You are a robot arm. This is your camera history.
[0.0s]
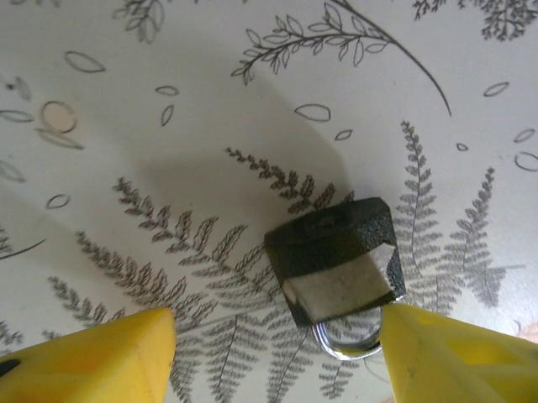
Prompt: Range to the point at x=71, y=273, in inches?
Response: approx. 4 in

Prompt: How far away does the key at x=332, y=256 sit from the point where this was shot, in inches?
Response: approx. 3 in

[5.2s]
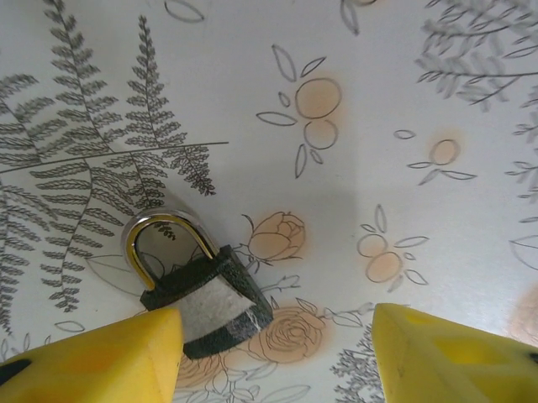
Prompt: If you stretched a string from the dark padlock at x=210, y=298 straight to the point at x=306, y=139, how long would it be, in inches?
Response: approx. 2 in

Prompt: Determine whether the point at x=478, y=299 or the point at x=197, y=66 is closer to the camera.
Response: the point at x=197, y=66

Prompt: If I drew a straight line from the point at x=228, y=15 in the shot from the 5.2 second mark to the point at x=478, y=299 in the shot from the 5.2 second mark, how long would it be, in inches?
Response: approx. 5 in

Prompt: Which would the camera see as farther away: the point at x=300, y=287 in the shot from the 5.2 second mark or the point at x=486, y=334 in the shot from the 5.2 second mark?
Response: the point at x=300, y=287 in the shot from the 5.2 second mark

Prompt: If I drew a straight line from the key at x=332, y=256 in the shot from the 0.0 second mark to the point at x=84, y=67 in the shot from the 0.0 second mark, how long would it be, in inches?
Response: approx. 3 in

